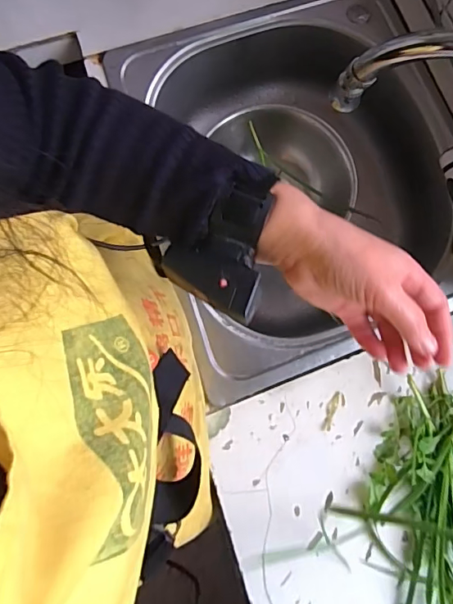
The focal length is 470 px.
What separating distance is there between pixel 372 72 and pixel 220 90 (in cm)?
39.6

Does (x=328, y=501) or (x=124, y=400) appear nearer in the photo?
(x=124, y=400)

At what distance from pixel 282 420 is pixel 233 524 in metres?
0.108

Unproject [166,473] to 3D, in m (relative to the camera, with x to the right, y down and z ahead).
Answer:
(-0.043, 0.128, 0.432)

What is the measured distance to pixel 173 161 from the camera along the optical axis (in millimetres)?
300

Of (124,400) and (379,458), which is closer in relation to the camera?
(124,400)

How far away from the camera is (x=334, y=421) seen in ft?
1.796

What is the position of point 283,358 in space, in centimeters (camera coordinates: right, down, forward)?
(6.7, 5.3, 55.0)

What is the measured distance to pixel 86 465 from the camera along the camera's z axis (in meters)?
0.263

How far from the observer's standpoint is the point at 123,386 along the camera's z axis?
30.7cm

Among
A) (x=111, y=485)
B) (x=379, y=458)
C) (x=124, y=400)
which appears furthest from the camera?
(x=379, y=458)

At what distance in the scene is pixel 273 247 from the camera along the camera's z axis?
32.2 cm

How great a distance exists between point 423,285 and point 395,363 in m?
0.067

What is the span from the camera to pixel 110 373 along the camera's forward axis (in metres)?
0.308

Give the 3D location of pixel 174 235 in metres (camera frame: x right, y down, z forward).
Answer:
(-0.033, -0.049, 0.323)

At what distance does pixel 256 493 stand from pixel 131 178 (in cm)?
37.7

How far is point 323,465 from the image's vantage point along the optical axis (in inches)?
21.54

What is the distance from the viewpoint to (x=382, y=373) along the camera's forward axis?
545mm

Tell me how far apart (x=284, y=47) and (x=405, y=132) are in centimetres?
22.0

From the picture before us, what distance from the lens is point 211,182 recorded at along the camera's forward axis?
0.296 meters

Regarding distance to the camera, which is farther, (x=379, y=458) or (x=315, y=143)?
(x=315, y=143)

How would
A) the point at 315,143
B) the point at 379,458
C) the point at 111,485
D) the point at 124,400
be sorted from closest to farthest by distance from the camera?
the point at 111,485, the point at 124,400, the point at 379,458, the point at 315,143

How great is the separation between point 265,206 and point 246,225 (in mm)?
18
